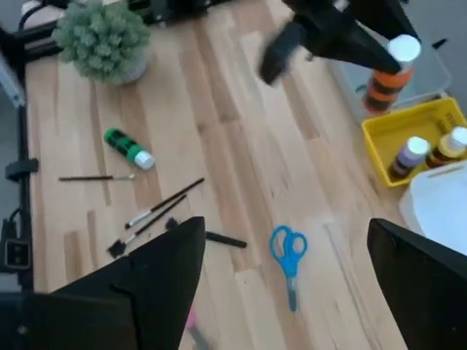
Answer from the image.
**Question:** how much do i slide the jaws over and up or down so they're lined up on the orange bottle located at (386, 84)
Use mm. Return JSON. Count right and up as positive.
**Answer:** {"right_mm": 109, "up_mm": 33}

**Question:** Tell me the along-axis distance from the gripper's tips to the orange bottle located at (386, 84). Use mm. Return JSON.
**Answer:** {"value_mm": 208}

